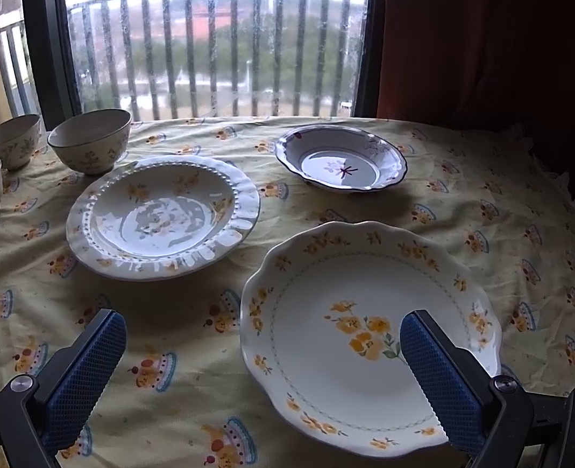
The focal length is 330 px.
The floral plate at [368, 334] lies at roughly 0.259 m from the camera.
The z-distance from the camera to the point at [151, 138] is 0.508 m.
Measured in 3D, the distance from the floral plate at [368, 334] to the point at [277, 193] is 0.214 m.
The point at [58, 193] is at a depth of 0.373 m.
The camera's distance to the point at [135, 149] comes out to 0.478 m.
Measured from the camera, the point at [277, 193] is 0.406 m away.
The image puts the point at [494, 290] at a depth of 0.304 m.
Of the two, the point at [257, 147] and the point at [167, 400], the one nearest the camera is the point at [167, 400].
